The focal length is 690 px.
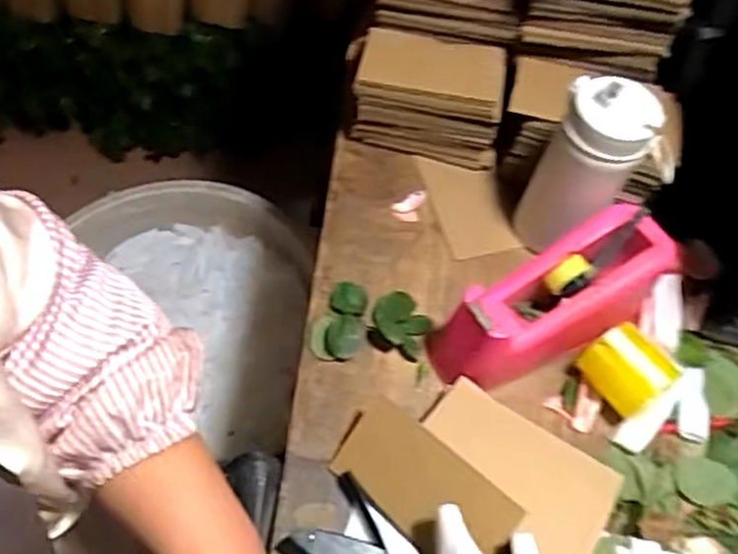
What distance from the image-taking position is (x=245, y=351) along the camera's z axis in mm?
1143

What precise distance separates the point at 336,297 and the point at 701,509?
34.5 centimetres

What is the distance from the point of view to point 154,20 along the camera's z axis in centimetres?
151.9

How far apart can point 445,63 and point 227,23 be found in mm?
994

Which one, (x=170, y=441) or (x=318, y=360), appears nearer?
(x=170, y=441)

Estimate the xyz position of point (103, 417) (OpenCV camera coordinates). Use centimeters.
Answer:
(-14.4, 7.6, 37.3)

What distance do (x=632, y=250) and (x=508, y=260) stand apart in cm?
12.8

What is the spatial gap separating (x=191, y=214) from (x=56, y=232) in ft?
2.92

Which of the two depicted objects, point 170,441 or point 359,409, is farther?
point 359,409

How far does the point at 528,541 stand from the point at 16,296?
1.227 ft

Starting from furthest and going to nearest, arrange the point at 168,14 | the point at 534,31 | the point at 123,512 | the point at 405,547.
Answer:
the point at 168,14 → the point at 534,31 → the point at 405,547 → the point at 123,512

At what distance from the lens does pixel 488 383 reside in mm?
602

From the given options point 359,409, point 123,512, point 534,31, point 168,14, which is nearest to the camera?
point 123,512

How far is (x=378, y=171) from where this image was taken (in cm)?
72.6

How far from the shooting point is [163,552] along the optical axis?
36.9 cm

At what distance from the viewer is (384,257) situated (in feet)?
2.25

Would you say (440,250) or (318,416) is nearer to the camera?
(318,416)

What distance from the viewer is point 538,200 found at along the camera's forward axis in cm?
68.0

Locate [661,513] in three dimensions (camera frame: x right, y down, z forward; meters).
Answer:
(0.224, 0.181, 0.565)

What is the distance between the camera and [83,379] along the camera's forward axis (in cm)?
37.9

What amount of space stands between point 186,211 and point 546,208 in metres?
0.77

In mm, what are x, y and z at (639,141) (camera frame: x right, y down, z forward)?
(211, -107, 550)

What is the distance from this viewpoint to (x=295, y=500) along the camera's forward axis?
0.57 meters
